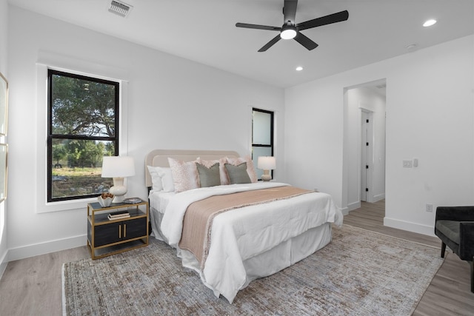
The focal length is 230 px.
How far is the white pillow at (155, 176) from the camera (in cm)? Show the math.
Edge pixels: (152, 166), (158, 190)
True size ≈ 37.9 cm
Apparent size = √((158 - 152)² + (190 - 166)²) = 25 px
Distance = focal length × true size / apparent size = 230 × 37.9 / 25 = 348.7 cm
